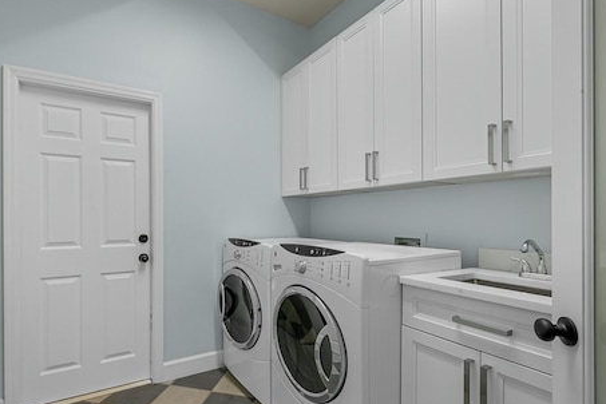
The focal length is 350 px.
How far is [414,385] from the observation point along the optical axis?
1413 millimetres

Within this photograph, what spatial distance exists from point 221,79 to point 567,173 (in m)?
2.29

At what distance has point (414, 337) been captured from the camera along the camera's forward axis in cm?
143

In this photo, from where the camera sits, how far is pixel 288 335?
175 cm

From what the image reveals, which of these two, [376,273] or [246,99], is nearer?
[376,273]

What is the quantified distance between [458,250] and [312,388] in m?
1.01

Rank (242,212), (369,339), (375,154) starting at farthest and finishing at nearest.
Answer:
(242,212)
(375,154)
(369,339)

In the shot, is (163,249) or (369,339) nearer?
(369,339)

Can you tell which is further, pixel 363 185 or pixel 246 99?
pixel 246 99

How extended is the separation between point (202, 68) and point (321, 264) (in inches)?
69.9

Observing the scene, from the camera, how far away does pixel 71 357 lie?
1.95 m

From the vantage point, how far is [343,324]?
4.69 ft

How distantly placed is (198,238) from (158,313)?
1.91 feet

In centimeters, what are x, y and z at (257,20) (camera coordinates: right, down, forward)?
(-38, -144, 283)

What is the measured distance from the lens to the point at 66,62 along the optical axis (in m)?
1.98

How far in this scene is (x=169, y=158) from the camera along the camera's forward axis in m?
2.33

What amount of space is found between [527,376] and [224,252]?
188 centimetres

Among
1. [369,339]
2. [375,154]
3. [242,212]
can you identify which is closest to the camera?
[369,339]

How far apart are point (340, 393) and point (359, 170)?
1259 millimetres

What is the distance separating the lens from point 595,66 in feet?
2.80

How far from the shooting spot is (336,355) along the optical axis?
1.43 m

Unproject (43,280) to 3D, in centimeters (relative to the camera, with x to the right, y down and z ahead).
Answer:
(-157, 47, 189)

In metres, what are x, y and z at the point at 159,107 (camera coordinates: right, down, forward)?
(-0.99, -0.64, 2.30)
